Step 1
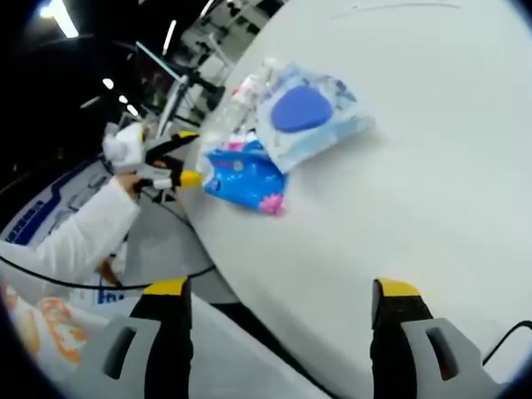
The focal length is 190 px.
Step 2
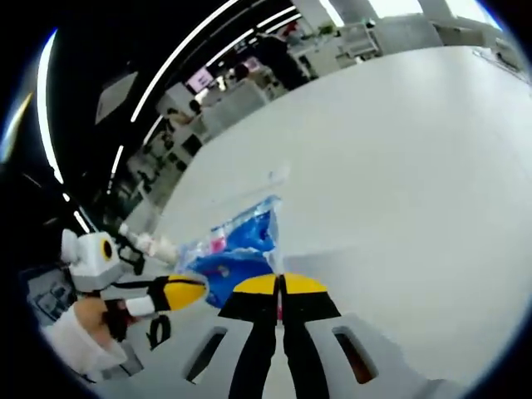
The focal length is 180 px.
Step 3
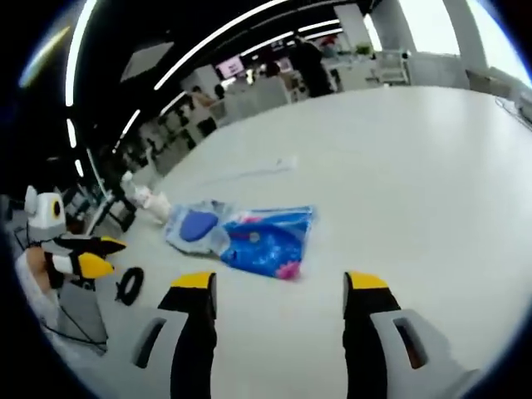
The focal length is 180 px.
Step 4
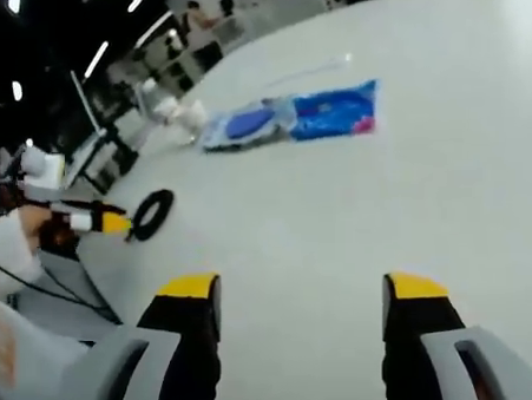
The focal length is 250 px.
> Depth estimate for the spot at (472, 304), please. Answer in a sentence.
The z-distance from the camera to the spot at (472, 304) is 123 mm.
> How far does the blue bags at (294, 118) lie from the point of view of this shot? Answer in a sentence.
Seen from the camera, the blue bags at (294, 118) lie at a depth of 354 mm.
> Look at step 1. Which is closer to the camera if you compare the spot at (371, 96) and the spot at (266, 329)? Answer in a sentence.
Between the spot at (371, 96) and the spot at (266, 329), the one closer to the camera is the spot at (371, 96).
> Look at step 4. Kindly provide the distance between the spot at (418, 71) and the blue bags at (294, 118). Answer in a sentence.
The 3D distance between the spot at (418, 71) and the blue bags at (294, 118) comes to 214 mm.
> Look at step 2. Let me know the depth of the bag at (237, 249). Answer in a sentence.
Judging by eye, the bag at (237, 249) is 156 mm from the camera.
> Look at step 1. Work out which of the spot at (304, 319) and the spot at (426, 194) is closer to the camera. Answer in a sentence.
Between the spot at (304, 319) and the spot at (426, 194), the one closer to the camera is the spot at (426, 194).
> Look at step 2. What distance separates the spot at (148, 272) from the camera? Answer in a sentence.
The camera sees the spot at (148, 272) at a depth of 482 mm.
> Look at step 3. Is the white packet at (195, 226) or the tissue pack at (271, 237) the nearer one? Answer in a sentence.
Weighing the white packet at (195, 226) against the tissue pack at (271, 237) for camera distance, the nearer is the tissue pack.
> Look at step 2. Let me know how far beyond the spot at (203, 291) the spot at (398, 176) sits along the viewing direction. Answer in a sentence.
Subtracting the depth of the spot at (203, 291) from that of the spot at (398, 176) gives 34 mm.
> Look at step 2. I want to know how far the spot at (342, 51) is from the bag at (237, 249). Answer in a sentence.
The real-world distance between the spot at (342, 51) and the bag at (237, 249) is approximately 3124 mm.
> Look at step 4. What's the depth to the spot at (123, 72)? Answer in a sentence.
The distance from the camera to the spot at (123, 72) is 4020 mm.
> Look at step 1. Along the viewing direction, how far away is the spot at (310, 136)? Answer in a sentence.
The spot at (310, 136) lies at roughly 183 mm from the camera.
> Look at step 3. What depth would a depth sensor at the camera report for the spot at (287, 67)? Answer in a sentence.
The distance from the camera to the spot at (287, 67) comes out to 2503 mm.
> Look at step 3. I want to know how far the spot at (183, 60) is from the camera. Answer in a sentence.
Along the camera's viewing axis, the spot at (183, 60) is 2952 mm out.
